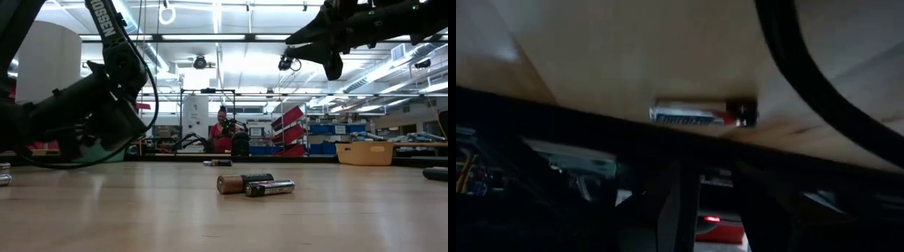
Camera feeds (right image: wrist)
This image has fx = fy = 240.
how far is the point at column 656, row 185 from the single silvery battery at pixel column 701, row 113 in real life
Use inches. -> Close to 1.5in.
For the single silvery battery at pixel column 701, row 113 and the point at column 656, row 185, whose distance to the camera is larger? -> The single silvery battery at pixel column 701, row 113 is the farther one.
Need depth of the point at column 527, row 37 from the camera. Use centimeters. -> Depth: 7.1cm.
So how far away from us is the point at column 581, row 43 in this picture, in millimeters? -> Around 70mm.
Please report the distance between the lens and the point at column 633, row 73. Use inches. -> Roughly 3.3in from the viewpoint.
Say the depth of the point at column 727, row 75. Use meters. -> Its depth is about 0.076m.
